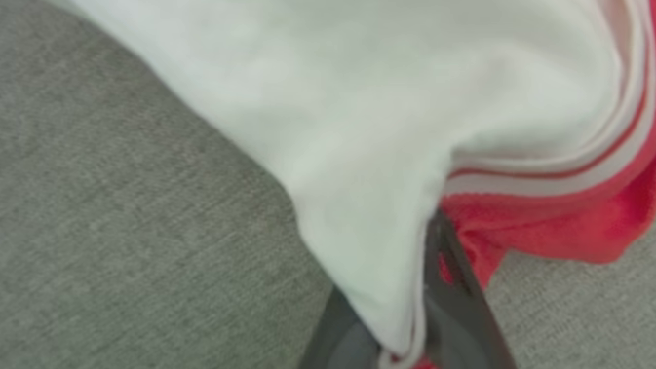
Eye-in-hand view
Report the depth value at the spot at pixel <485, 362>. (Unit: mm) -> Looks like 67 millimeters.
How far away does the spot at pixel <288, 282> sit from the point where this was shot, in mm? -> Maybe 113 millimeters.
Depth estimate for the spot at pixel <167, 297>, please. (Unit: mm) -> About 113 millimeters from the camera.
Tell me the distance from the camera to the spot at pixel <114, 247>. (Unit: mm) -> It's 113 millimeters away.
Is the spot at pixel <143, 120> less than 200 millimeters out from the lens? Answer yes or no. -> yes
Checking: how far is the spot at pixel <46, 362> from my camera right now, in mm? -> I'd say 115 millimeters.
